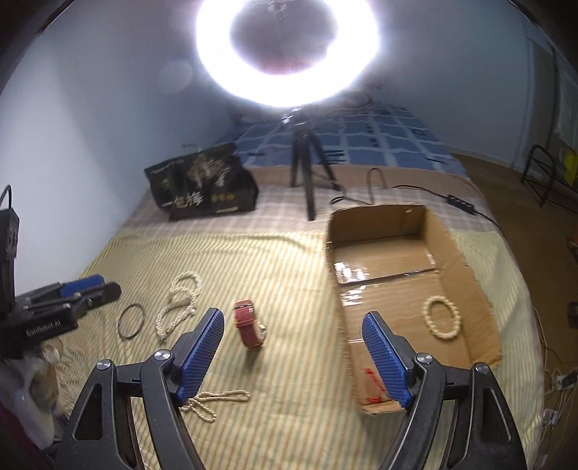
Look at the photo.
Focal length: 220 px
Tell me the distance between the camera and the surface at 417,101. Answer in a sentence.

It's roughly 112.2 cm from the lens.

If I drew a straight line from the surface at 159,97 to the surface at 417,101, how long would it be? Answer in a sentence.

That's roughly 156.9 cm.

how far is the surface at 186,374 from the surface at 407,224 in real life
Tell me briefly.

Close to 35.5 cm.

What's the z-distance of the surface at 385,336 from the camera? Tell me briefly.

Approximately 8.8 cm.

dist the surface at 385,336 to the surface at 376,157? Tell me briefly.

Straight line: 63.8 cm.

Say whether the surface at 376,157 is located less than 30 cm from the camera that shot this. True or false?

false

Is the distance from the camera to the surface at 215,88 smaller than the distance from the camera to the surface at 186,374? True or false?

false

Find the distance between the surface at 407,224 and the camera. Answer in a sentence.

The depth is 32.5 cm.

